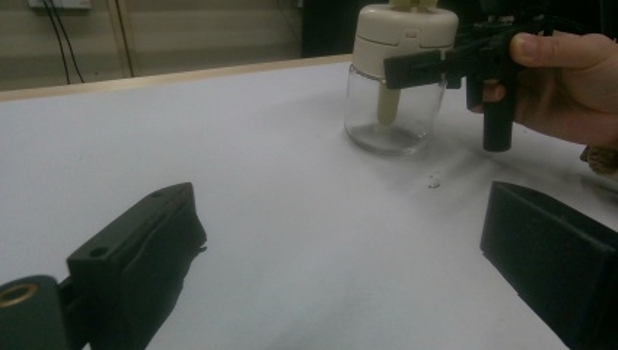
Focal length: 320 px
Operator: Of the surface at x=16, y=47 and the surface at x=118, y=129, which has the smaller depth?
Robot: The surface at x=118, y=129.
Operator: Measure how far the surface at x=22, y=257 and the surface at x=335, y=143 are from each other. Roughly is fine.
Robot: Around 24 cm.
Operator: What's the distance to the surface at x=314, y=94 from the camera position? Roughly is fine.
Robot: Around 41 cm.
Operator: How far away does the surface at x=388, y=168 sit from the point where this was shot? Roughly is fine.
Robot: Around 28 cm.
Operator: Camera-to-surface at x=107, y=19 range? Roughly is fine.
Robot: Around 118 cm.
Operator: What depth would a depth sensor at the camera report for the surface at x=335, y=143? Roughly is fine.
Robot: Around 30 cm.
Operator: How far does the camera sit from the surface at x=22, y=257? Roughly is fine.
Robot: Around 17 cm.
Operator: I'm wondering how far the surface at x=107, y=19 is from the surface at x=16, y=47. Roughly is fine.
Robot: Around 30 cm.
